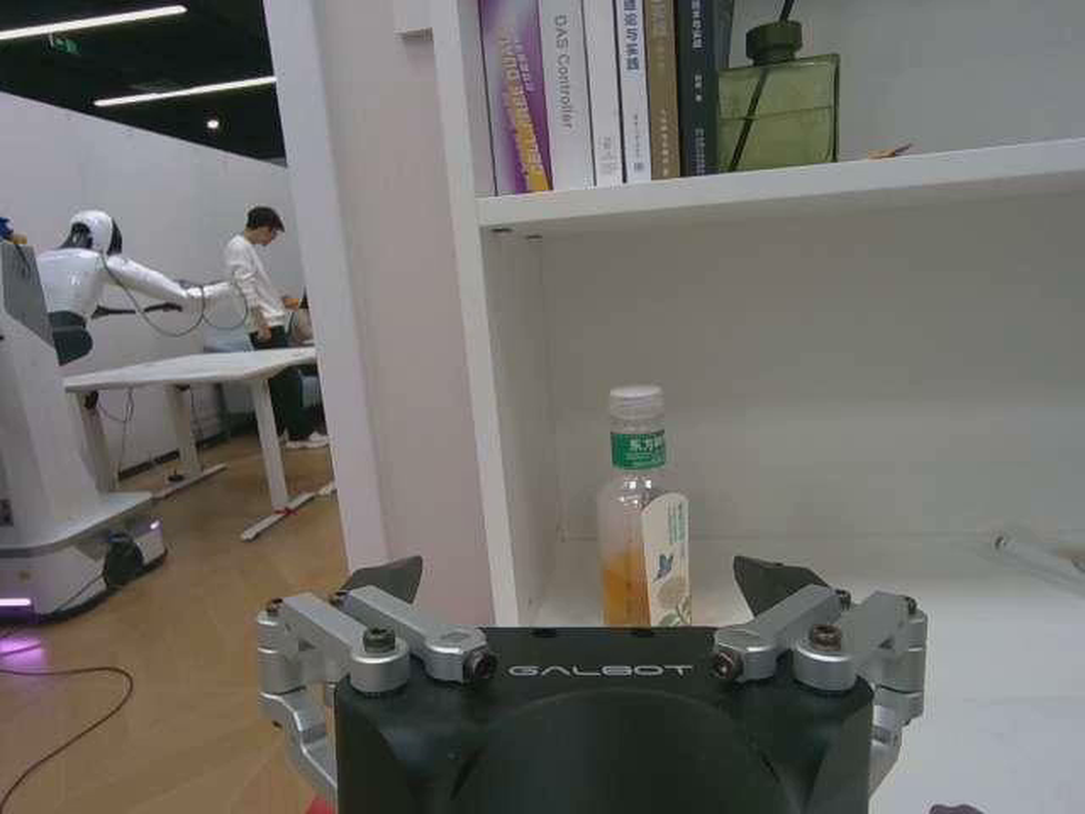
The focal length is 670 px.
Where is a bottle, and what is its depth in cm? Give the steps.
Pixel: (643, 511)
Edges: (597, 506), (687, 505)
Span in pixels = sqrt((687 - 597)**2 + (506 - 505)**2) = 90 px
Physical span ~ 6.7 cm
Depth = focal length * physical span / span in pixels = 670 * 6.7 / 90 = 49.9 cm
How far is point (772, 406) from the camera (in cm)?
67.3
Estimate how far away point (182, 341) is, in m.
4.40
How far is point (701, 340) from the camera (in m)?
0.67
